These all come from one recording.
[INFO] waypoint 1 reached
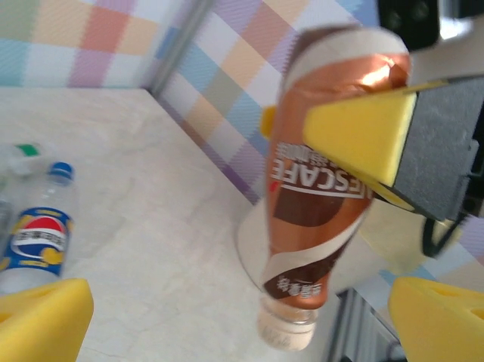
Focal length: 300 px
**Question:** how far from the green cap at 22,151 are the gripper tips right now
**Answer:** 40.3 centimetres

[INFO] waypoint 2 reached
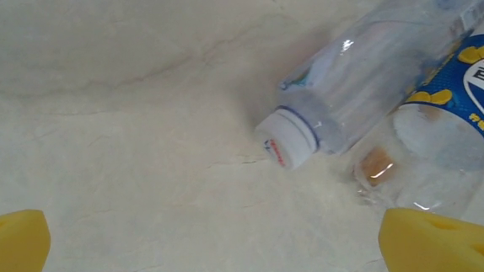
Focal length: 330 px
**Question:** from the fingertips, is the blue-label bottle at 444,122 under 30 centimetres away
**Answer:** yes

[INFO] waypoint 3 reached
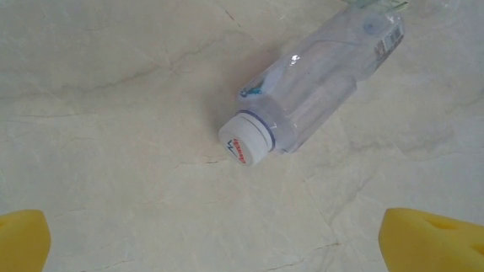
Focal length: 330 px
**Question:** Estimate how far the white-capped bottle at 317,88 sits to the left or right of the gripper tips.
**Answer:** 7.2 centimetres to the right

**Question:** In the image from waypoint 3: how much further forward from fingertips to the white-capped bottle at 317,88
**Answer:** 13.8 centimetres

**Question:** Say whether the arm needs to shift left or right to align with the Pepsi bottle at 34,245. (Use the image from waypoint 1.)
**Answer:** left

